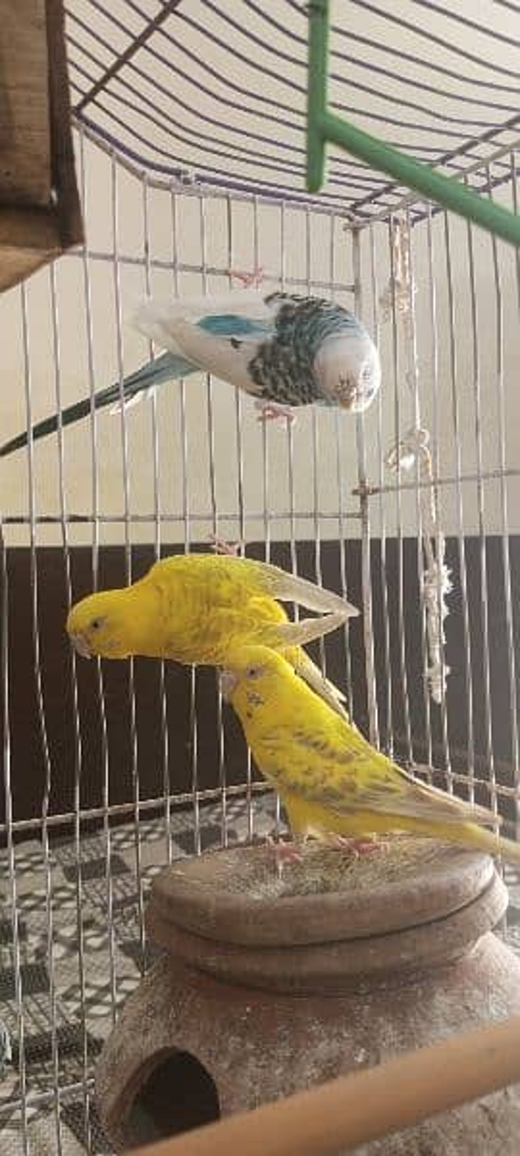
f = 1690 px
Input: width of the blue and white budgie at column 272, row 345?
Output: About 50 mm.
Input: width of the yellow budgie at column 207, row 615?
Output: About 49 mm.
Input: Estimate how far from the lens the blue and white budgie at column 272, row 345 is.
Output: That's 748 mm.
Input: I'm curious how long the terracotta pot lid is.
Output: About 142 mm, I think.
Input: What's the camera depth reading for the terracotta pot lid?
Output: The camera is 734 mm from the terracotta pot lid.
